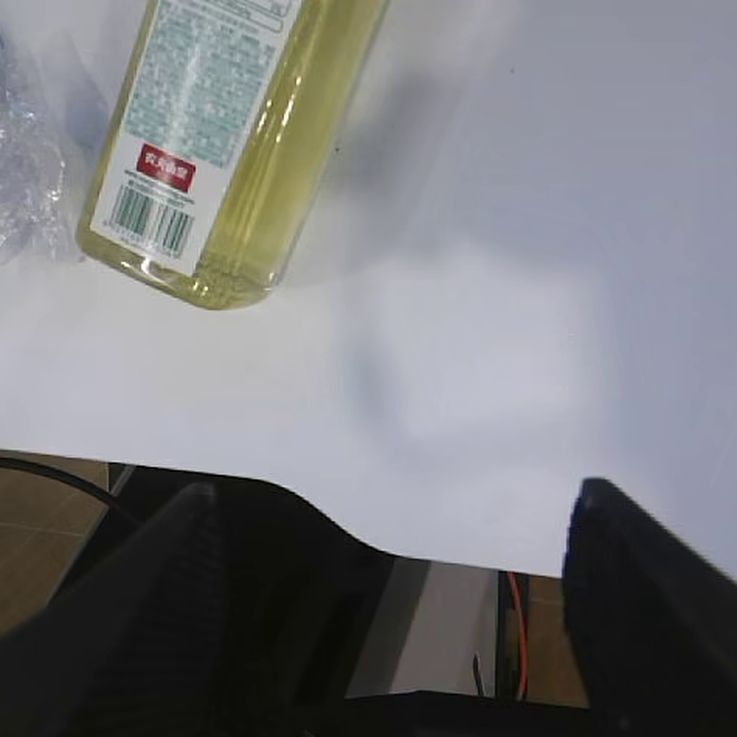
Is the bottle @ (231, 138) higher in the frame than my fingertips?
Yes.

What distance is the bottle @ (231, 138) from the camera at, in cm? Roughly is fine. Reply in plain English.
The depth of the bottle @ (231, 138) is 23 cm.

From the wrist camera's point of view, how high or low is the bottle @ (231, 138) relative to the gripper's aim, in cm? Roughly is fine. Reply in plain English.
Measured in the wrist cam image, the bottle @ (231, 138)'s vertical distance from the end effector's aim line is 3 cm up.

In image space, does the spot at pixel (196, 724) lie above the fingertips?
No.

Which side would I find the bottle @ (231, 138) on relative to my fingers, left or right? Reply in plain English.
Horizontally, the bottle @ (231, 138) is offset from the gripper to the left.

